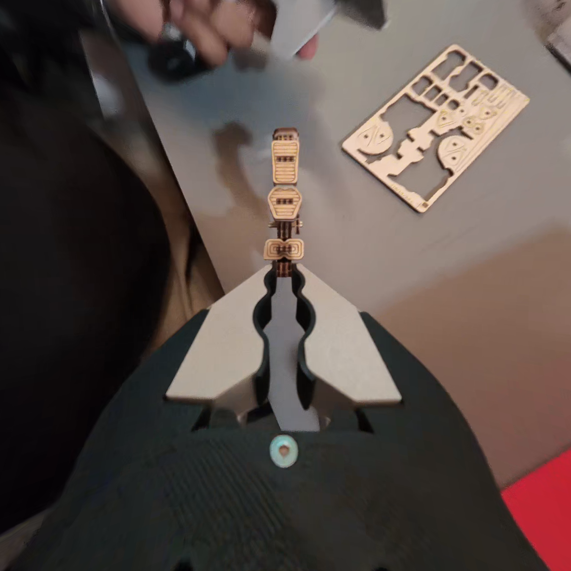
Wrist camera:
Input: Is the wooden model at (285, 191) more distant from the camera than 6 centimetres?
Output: Yes
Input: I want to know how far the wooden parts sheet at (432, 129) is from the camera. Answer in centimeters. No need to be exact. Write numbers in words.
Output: Twenty-one centimetres
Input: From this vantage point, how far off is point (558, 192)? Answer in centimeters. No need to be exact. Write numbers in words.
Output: Twenty-one centimetres
